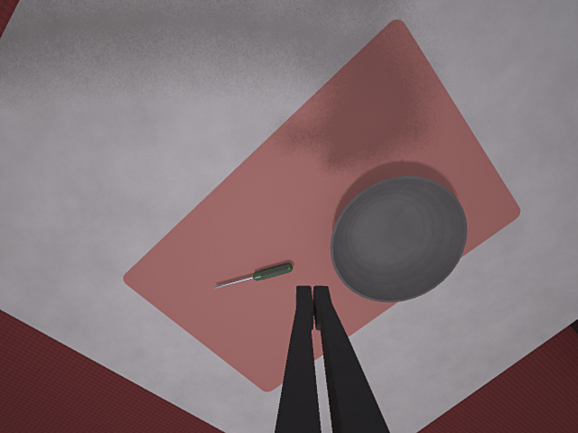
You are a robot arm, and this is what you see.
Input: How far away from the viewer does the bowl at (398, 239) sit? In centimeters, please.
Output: 31.1cm
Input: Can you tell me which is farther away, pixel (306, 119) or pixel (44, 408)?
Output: Pixel (44, 408)
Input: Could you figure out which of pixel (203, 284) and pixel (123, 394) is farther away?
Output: Pixel (123, 394)
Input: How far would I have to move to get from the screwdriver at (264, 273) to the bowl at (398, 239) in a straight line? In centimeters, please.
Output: 16.7cm
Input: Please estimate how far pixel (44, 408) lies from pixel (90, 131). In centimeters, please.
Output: 176.9cm
